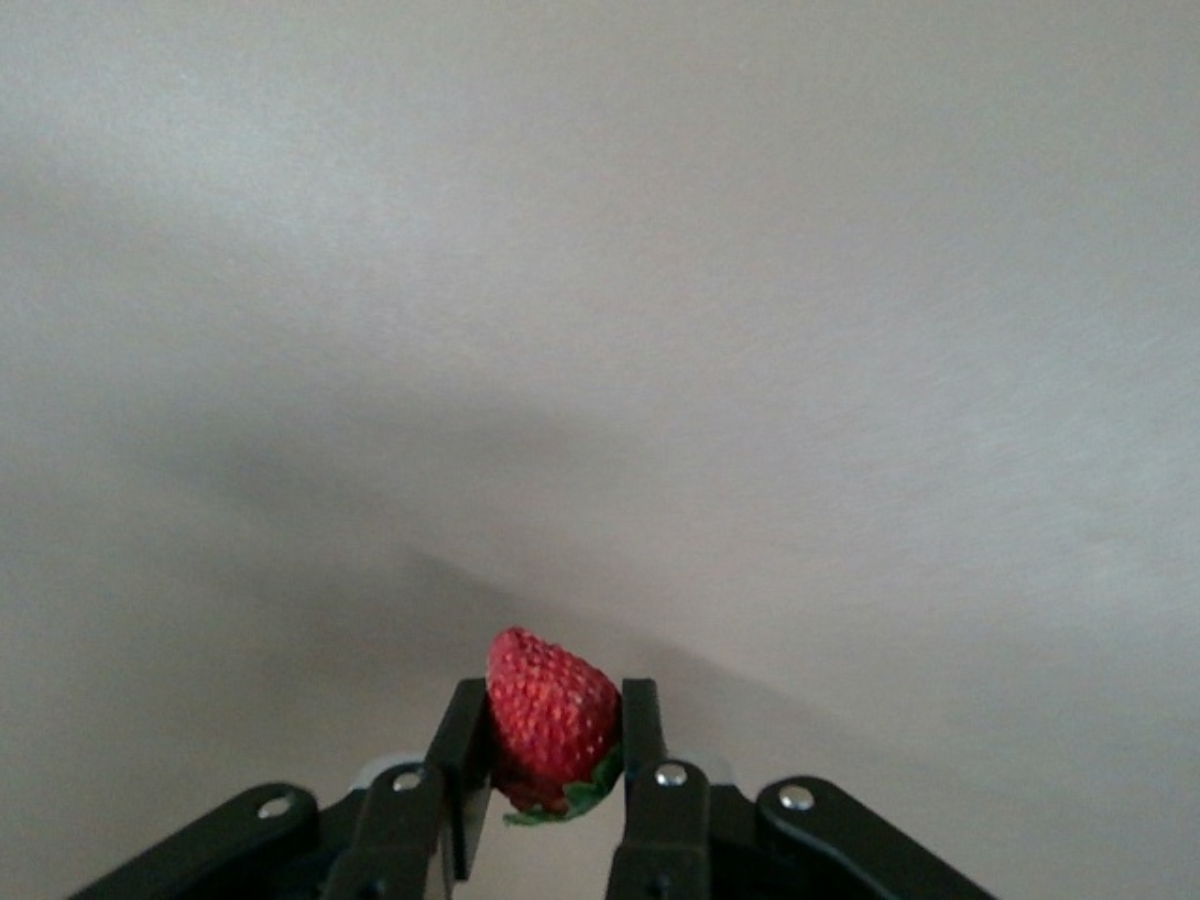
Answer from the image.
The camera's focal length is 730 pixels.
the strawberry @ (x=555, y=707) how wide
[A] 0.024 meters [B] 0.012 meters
[A]

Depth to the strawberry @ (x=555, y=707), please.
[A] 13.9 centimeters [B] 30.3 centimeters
[A]

